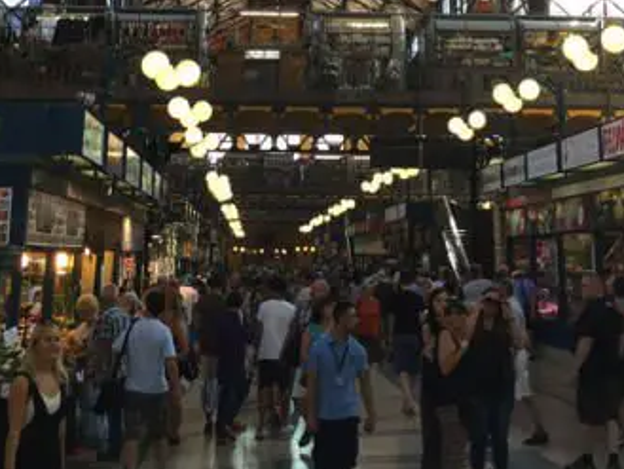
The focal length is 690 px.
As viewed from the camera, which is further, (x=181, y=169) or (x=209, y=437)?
(x=181, y=169)

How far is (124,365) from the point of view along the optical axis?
19.9 ft

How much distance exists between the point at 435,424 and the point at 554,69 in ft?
44.2

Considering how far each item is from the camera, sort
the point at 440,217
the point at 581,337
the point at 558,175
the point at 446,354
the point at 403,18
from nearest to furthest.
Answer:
1. the point at 446,354
2. the point at 581,337
3. the point at 558,175
4. the point at 403,18
5. the point at 440,217

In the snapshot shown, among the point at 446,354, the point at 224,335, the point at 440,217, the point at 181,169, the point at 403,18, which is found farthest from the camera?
the point at 181,169

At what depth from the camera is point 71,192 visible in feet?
36.3

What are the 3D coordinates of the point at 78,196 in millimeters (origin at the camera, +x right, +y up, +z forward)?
(-3870, 635, 11624)

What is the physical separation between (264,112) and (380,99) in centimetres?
316

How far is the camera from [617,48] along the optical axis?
9908 millimetres

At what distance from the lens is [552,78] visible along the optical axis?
1585 cm

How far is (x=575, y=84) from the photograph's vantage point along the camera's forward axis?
52.4 ft

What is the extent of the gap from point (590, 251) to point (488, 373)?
843 cm

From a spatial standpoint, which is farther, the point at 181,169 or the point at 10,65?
the point at 181,169

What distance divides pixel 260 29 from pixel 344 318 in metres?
14.9

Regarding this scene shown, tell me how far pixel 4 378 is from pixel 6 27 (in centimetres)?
1208

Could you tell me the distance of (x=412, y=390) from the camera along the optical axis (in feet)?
31.5

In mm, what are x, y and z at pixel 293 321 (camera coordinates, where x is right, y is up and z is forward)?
(-217, -1031, 8145)

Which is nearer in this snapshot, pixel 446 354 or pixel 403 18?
pixel 446 354

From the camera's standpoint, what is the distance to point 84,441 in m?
7.34

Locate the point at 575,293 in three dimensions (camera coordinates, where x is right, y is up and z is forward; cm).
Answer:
(520, -116, 1326)

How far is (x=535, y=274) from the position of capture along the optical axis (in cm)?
1510

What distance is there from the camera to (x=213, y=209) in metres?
41.6

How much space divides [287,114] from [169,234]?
36.4 ft
